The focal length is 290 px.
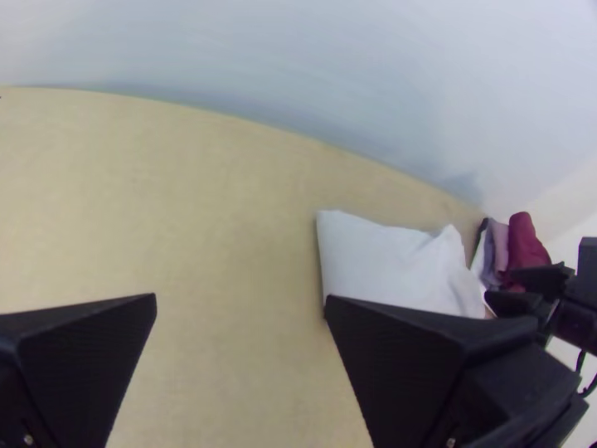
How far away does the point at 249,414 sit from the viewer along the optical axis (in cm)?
25.0

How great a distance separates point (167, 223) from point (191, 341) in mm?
131

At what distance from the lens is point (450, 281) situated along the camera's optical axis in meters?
0.381

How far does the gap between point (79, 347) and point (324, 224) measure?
0.323m

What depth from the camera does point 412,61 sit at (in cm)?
36.4

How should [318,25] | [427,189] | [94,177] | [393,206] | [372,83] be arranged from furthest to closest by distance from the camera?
[427,189]
[393,206]
[372,83]
[318,25]
[94,177]

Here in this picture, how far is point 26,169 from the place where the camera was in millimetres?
224

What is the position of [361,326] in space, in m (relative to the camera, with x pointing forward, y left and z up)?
(0.086, -0.021, -0.032)

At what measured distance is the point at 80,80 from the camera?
29.5 cm

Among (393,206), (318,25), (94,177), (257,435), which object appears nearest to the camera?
(257,435)

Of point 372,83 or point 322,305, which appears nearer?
point 322,305

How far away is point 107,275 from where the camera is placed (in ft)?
0.783

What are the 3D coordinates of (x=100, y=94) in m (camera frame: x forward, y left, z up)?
(0.313, 0.278, 0.196)

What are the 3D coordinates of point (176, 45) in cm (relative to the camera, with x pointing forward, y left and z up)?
(29.9, 14.8, 24.0)

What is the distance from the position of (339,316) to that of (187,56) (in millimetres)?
377

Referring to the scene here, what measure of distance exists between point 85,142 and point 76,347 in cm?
34.4

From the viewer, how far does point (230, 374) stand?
0.260 metres

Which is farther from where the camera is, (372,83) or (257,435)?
(372,83)

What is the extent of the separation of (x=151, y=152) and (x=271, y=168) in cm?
16.4

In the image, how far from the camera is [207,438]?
0.719 ft

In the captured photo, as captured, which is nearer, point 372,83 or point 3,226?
point 3,226

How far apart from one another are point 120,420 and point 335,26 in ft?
1.688

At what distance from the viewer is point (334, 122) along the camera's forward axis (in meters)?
0.474
